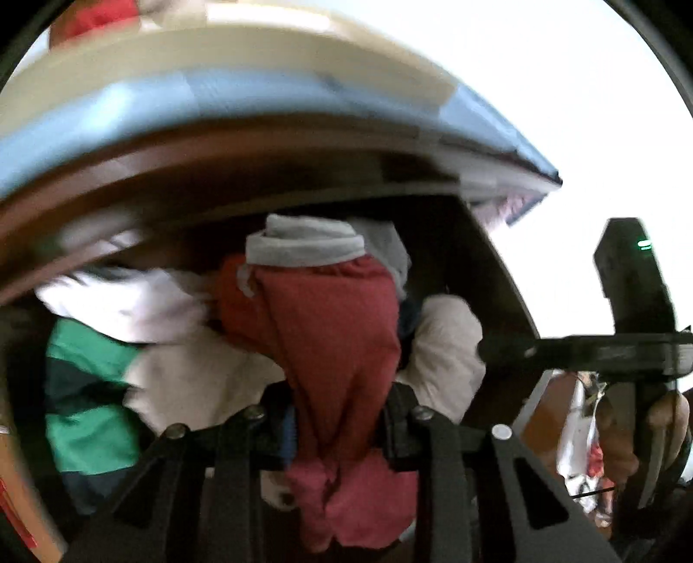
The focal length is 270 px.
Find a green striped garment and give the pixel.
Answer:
(87,390)

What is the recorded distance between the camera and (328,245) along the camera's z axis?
0.099 m

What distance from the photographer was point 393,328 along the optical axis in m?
0.097

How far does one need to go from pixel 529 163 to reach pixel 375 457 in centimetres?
35.7

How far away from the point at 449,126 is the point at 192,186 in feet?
0.546

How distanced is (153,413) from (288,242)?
0.412ft

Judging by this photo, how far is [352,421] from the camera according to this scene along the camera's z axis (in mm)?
81

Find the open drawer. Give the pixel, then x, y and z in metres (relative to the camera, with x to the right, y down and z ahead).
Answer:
(490, 260), at (0.148, -0.036, 0.230)

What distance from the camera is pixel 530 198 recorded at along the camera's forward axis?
0.474 metres

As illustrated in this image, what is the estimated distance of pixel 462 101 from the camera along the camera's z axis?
0.242m

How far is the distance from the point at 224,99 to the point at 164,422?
16.4cm

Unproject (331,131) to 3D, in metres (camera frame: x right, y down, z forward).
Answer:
(-0.003, -0.071, 0.098)

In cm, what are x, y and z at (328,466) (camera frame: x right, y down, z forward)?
(-0.4, 6.1, 8.1)

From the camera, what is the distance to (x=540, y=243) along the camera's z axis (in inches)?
20.57

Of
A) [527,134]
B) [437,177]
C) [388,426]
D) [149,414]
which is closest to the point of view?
[388,426]

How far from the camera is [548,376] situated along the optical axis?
0.517 feet

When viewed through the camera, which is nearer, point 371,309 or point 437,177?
point 371,309

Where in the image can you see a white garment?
(130, 303)

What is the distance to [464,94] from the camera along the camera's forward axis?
11.97 inches

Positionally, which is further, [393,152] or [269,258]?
[393,152]
